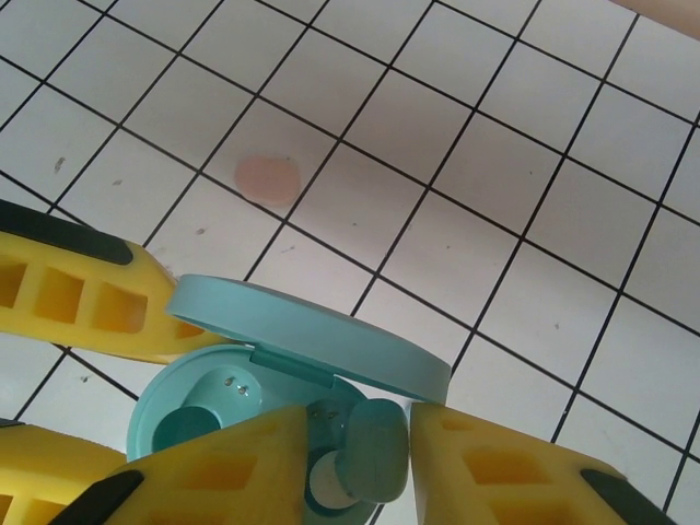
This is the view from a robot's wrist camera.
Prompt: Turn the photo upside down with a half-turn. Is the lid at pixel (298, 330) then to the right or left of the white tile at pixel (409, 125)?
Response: right

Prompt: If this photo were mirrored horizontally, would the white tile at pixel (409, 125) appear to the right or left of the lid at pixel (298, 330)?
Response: left

